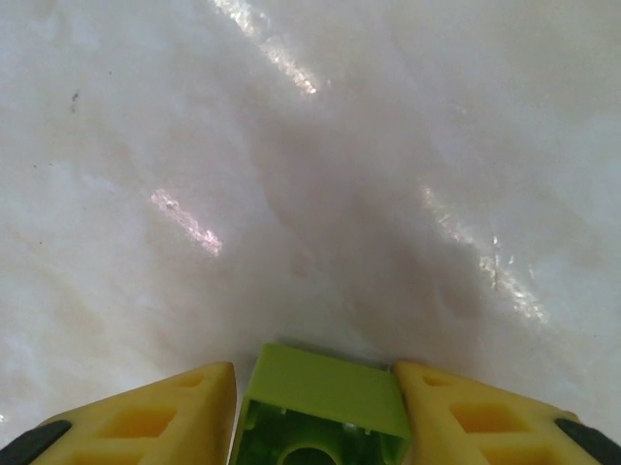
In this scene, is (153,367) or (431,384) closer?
(431,384)

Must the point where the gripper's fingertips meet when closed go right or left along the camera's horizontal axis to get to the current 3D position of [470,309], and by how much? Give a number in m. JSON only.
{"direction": "right", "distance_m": 0.035}

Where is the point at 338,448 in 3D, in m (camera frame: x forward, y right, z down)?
(0.077, 0.006, 0.043)

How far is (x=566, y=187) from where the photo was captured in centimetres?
7.6

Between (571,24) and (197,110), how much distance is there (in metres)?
0.073

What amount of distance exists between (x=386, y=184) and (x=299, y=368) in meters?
0.044

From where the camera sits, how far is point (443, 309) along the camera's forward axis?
86 millimetres

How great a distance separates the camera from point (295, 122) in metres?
0.079

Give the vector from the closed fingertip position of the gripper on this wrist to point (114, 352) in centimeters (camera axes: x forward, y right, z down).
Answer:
(0.7, -5.3, -0.5)

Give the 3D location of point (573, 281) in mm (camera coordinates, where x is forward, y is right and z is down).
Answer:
(81, 56, 10)

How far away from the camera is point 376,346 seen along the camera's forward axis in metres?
0.090

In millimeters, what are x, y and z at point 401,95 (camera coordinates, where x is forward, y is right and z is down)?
(75, 18, -28)

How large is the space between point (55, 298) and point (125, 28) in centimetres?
6.8

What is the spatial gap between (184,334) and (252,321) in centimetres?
1.8

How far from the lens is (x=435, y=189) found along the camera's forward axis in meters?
0.079

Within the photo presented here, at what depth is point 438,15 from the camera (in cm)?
7.1

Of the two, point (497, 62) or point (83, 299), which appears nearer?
point (497, 62)

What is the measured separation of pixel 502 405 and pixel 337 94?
6.7 cm

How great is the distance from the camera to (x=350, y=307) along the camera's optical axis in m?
0.088

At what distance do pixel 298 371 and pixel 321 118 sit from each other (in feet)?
0.176

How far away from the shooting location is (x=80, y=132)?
0.279 feet

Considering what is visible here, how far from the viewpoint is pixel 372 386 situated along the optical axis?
82 mm

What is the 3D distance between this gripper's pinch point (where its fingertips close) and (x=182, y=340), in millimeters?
34
